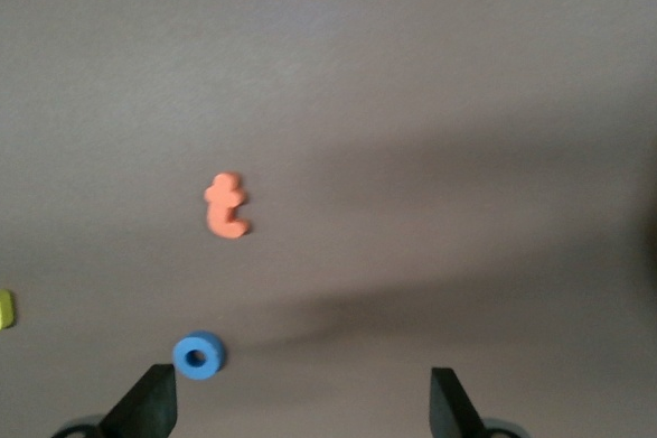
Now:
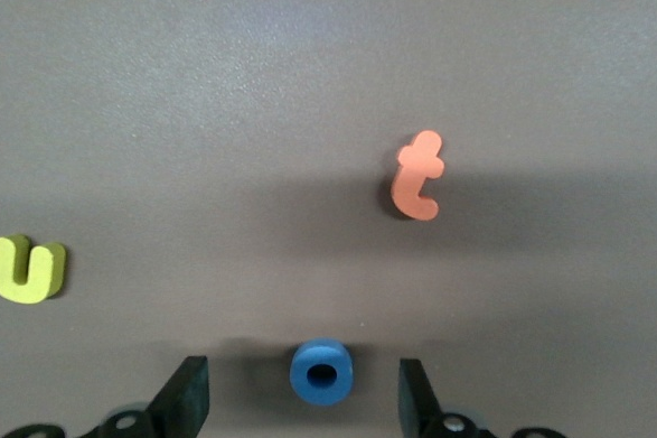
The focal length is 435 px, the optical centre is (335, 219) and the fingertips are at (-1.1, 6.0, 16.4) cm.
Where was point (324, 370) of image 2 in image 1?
[196, 354]
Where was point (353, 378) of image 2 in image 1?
[222, 356]
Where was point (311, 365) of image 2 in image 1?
[186, 352]
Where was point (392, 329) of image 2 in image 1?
[242, 317]
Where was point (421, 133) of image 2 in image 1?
[217, 176]
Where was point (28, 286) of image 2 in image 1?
out of view
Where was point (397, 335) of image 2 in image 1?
[247, 321]
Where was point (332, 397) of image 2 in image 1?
[207, 371]
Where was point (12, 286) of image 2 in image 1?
out of view
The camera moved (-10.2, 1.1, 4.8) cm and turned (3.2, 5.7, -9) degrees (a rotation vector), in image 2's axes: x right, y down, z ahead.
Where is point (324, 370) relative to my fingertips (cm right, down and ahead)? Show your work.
Match in image 1: (196, 354)
Lens distortion: small
With the camera's turn undone = (196, 354) rotated by (-3.2, -5.7, 9) degrees = (121, 359)
Disparity in x = 121 - 324 = -203 px
Pixels from centre = 121 - 335 = -214 px
Depth = (focal length * move right - pixels from centre * move ahead) / disparity = (435 * (-10.2) - (-214) * 4.8) / (-203) = (-4437 - (-1027.2)) / (-203) = -3409.8 / (-203) = 16.8 cm
Right of the camera = (x - centre x) * depth / focal length = (324 - 335) * 16.8 / 435 = -0.4 cm
Down from the camera = (y - centre y) * depth / focal length = (370 - 219) * 16.8 / 435 = 5.8 cm
Offset = (right, down, depth) - fingertips = (-0.4, 5.8, 16.8) - (-1.1, 6.0, 16.4) = (0.7, -0.2, 0.4) cm
Would closing now pinch that exact spot? yes
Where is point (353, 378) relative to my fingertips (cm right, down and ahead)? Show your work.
Match in image 1: (222, 356)
Lens distortion: small
With the camera's turn undone = (222, 356) rotated by (-3.2, -5.7, 9) degrees = (149, 364)
Disparity in x = 149 - 353 = -204 px
Pixels from centre = 149 - 335 = -186 px
Depth = (focal length * move right - pixels from centre * move ahead) / disparity = (435 * (-10.2) - (-186) * 4.8) / (-204) = (-4437 - (-892.8)) / (-204) = -3544.2 / (-204) = 17.4 cm
Right of the camera = (x - centre x) * depth / focal length = (353 - 335) * 17.4 / 435 = 0.7 cm
Down from the camera = (y - centre y) * depth / focal length = (378 - 219) * 17.4 / 435 = 6.4 cm
Offset = (right, down, depth) - fingertips = (0.7, 6.4, 17.4) - (-1.1, 6.0, 16.4) = (1.8, 0.4, 1.0) cm
Would closing now pinch that exact spot? maybe
